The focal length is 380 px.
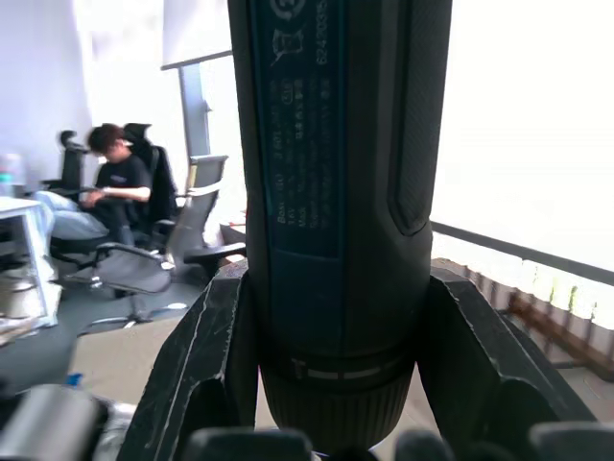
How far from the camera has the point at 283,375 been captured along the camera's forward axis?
79 millimetres

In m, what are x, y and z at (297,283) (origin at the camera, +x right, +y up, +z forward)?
(-0.001, -0.010, 0.068)

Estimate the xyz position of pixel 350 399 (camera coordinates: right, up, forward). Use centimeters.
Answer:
(0.9, -3.5, 7.6)

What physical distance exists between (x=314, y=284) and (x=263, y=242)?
0.039ft

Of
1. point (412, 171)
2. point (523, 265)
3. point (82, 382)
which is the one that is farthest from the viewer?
point (523, 265)

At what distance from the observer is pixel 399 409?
88 millimetres

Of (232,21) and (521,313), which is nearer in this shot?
(232,21)

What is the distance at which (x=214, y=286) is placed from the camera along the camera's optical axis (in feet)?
0.25

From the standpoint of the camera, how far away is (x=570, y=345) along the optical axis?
540 mm

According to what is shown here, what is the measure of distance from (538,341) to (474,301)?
0.63 metres

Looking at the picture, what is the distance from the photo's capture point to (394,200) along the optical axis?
0.06 m

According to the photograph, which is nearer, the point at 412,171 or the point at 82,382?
the point at 412,171

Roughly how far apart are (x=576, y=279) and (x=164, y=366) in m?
0.88

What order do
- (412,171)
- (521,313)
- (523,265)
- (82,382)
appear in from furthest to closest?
(523,265) → (521,313) → (82,382) → (412,171)

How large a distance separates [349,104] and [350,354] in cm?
4.5

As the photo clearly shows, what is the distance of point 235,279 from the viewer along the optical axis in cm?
7.9

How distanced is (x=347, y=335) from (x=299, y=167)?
3.2 centimetres

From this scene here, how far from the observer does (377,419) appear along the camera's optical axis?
8.2 centimetres

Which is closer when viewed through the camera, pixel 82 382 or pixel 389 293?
pixel 389 293

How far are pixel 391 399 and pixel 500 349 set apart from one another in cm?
3.0

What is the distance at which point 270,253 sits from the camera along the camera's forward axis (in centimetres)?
6.8

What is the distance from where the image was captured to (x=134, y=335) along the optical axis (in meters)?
0.62

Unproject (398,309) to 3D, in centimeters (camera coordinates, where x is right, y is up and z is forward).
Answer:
(1.7, -1.5, 7.0)
